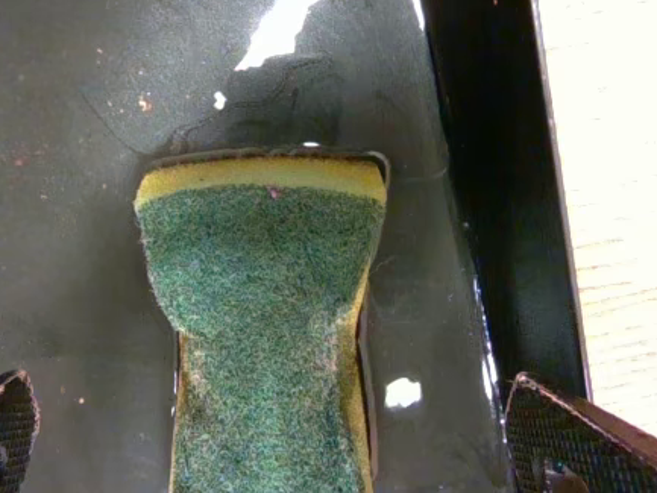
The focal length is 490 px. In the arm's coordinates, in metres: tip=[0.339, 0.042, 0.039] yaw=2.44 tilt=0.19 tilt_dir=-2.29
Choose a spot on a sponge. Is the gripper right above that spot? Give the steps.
Sponge: pixel (266, 311)
Spot straight below the gripper: (268, 367)
Error right in the picture ≈ 0.000 m
Error up in the picture ≈ 0.013 m
Picture right, in the arm's axes = (cos(yaw), sin(yaw)) = (cos(2.44), sin(2.44)) = (-0.764, 0.645)
Picture up, in the arm's axes = (-sin(yaw), cos(yaw)) = (-0.645, -0.764)
Move = error right × picture right + error up × picture up = 0.000 × (-0.764, 0.645) + 0.013 × (-0.645, -0.764) = (-0.008, -0.010) m
New position = tip + move = (0.339, 0.042) + (-0.008, -0.010) = (0.331, 0.032) m
Distance to move = √((-0.008)² + (-0.010)²) = 0.013 m
Lined up (within 0.02 m)? 0.013 < 0.02, so yes
